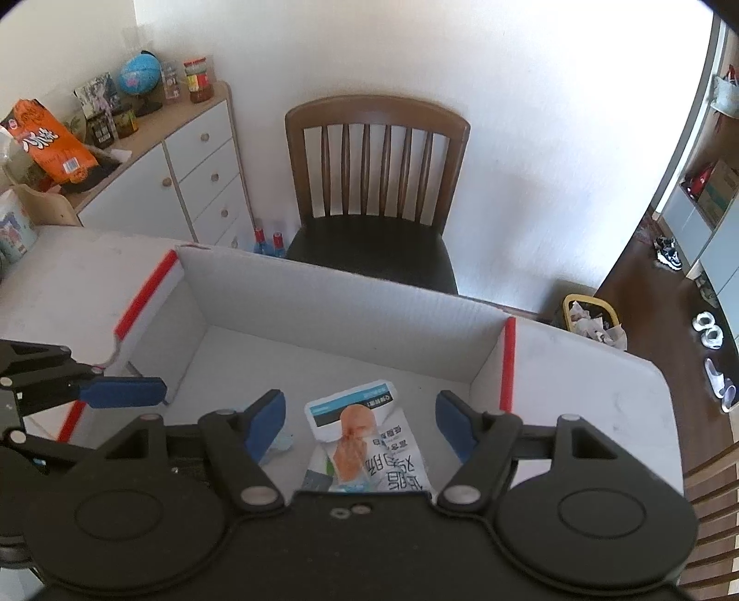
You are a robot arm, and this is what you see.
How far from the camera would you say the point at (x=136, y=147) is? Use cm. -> 60.0 cm.
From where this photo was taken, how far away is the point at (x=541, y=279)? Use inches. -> 42.5 in.
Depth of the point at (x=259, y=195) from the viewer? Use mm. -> 1109 mm.
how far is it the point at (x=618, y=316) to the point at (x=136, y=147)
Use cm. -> 198.4 cm.
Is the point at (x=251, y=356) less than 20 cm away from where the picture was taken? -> No.
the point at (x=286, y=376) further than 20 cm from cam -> Yes.
